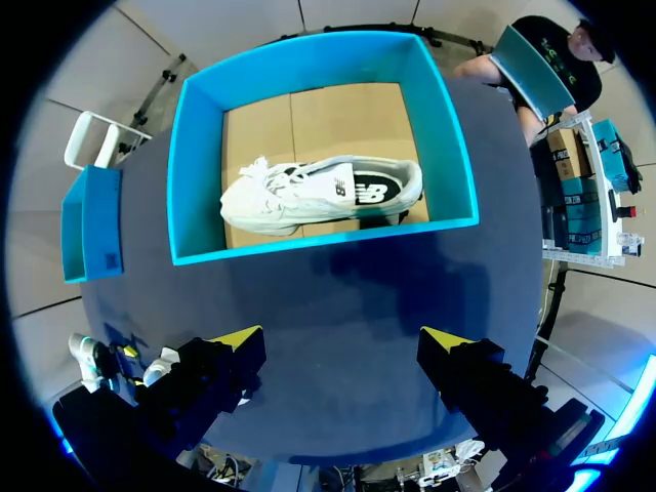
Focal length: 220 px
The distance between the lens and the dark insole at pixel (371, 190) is 29.3 cm.
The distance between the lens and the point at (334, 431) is 38.3 cm.
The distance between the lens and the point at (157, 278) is 36.1 cm.
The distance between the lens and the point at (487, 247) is 34.4 cm.
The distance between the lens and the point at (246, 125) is 32.8 cm.
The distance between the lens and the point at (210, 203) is 30.4 cm.
